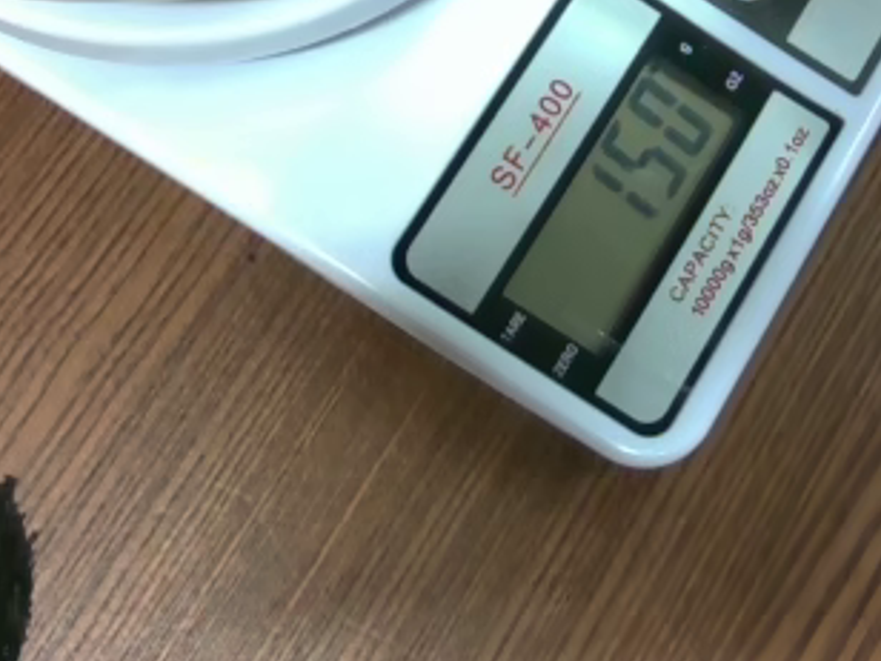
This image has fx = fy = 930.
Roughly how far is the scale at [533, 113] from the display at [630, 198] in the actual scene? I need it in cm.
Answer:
2.3
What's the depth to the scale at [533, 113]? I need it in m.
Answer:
0.163
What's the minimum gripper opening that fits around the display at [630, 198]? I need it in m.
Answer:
0.020
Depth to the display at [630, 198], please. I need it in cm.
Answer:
16.3
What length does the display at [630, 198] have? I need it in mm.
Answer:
51
